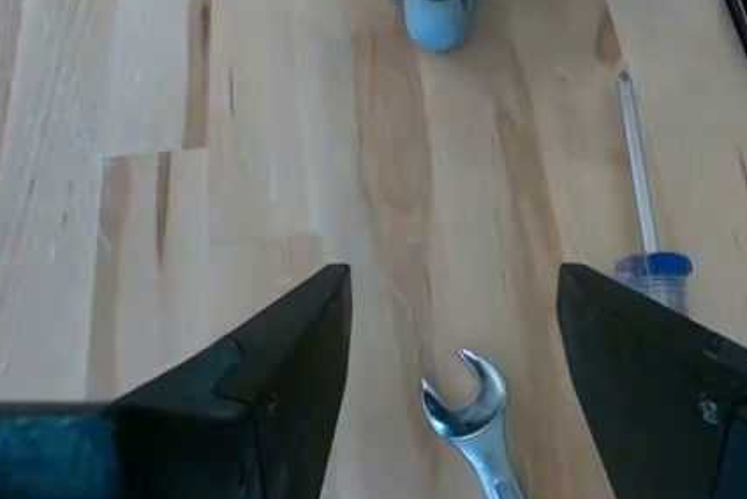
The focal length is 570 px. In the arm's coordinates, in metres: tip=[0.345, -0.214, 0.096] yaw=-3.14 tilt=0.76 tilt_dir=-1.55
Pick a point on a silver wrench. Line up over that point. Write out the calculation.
Silver wrench: pixel (473, 420)
Going straight down, the gripper lands at: (447, 360)
Offset right in the picture ~ 0.008 m
Offset up in the picture ~ -0.020 m
Picture right, in the arm's axes = (cos(yaw), sin(yaw)) = (cos(-3.14), sin(-3.14)) = (-1.000, -0.002)
Picture up, in the arm's axes = (-sin(yaw), cos(yaw)) = (0.002, -1.000)
Move = offset right * picture right + offset up * picture up = 0.008 * (-1.000, -0.002) + (-0.020) * (0.002, -1.000) = (-0.008, 0.020) m
New position = tip + move = (0.345, -0.214) + (-0.008, 0.020) = (0.337, -0.194) m
Length of the move = sqrt((-0.008)**2 + 0.020**2) = 0.022 m
Lined up before the move (within 0.02 m)? 0.022 >= 0.02, so no
